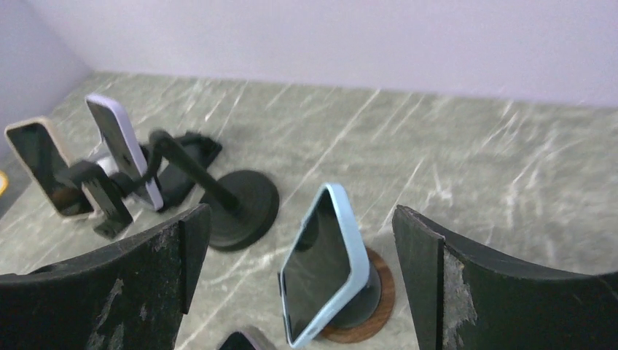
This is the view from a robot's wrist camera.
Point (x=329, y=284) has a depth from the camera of 20.8 centimetres.
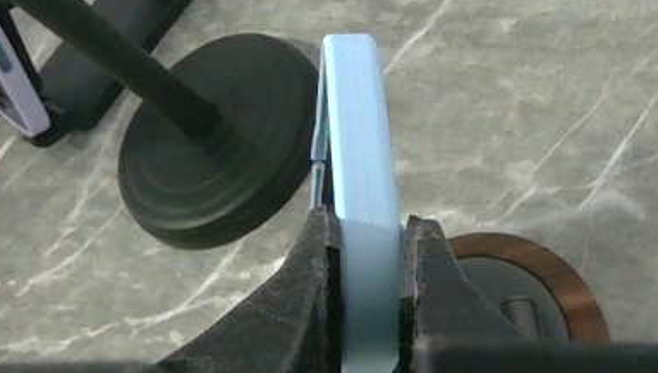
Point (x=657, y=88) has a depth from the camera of 27.0 centimetres.
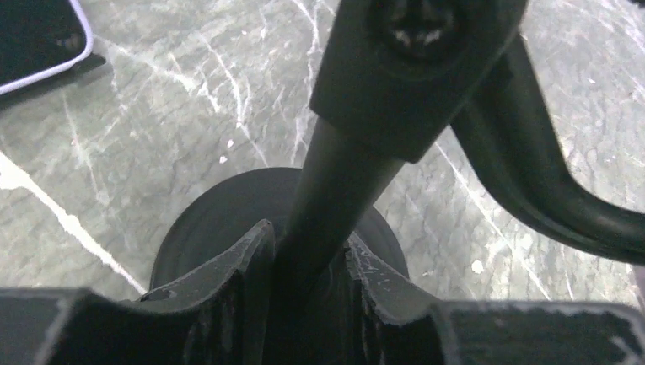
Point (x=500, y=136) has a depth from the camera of 6.3 centimetres.
